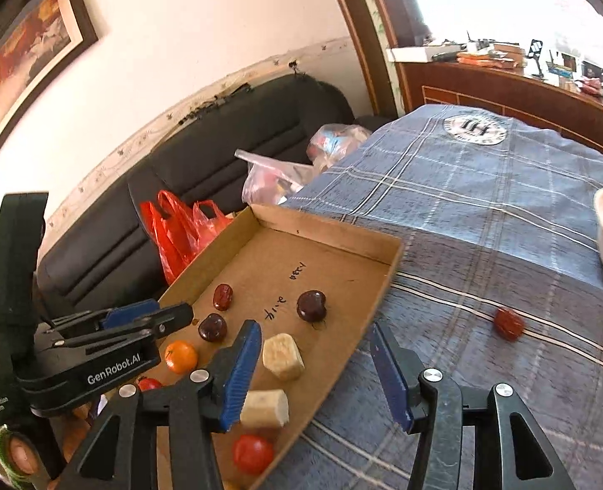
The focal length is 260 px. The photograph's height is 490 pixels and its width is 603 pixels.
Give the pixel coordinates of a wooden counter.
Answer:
(516, 93)

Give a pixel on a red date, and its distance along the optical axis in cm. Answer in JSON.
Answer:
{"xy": [222, 297], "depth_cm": 26.1}

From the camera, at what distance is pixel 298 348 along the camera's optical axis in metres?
0.210

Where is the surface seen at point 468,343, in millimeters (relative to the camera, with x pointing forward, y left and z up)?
(162, -132, -76)

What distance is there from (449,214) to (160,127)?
1.255 m

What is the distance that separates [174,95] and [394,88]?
3.647 ft

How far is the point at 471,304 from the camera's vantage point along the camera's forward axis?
18.1cm

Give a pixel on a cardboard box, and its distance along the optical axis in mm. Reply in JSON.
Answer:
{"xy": [328, 227], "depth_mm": 268}

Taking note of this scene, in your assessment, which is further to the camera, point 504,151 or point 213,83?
point 213,83

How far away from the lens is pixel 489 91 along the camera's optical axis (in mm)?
522

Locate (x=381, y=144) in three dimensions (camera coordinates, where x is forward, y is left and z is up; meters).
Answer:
(0.410, -0.136, 0.176)

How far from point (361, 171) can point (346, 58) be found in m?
1.277

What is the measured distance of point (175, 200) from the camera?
881 mm

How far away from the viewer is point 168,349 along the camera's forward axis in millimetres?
210

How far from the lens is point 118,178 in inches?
38.19

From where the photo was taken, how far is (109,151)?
943mm

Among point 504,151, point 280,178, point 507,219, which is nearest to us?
point 507,219

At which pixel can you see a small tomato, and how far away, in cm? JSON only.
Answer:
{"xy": [251, 453], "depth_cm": 13.3}

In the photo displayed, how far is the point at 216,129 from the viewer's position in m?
0.970

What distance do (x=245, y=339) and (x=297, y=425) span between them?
0.116 metres

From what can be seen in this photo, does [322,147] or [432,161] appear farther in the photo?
[322,147]
